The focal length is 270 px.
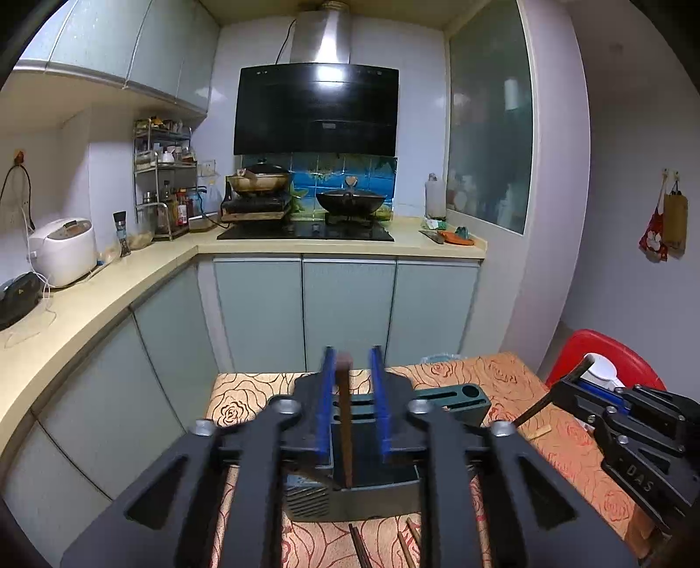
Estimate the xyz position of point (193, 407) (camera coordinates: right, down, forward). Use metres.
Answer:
(-0.628, 0.474, 0.884)

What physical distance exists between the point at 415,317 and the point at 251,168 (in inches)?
38.33

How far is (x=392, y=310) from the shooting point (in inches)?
44.14

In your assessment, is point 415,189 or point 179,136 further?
point 415,189

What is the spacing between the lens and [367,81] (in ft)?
3.561

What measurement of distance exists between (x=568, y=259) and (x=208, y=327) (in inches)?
60.93

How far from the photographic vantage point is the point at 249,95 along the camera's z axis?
3.483 ft

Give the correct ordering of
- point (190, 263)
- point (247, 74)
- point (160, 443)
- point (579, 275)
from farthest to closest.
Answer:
point (579, 275), point (247, 74), point (190, 263), point (160, 443)

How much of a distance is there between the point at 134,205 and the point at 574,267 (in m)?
1.923

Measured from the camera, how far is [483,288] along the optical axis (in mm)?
1058

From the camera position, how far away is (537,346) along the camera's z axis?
3.054 ft

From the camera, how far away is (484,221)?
1.041m

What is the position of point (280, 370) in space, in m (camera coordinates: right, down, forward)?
(-0.328, 0.381, 1.217)

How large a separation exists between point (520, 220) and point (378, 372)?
3.140 feet

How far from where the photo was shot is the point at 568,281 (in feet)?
2.690

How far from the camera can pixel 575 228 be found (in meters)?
0.731

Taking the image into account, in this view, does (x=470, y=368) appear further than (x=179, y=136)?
No

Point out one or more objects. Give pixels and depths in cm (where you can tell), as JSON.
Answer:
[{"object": "rice cooker", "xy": [63, 249]}, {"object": "brown chopstick", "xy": [344, 420]}, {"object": "dark green utensil holder", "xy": [455, 400], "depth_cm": 22.8}]
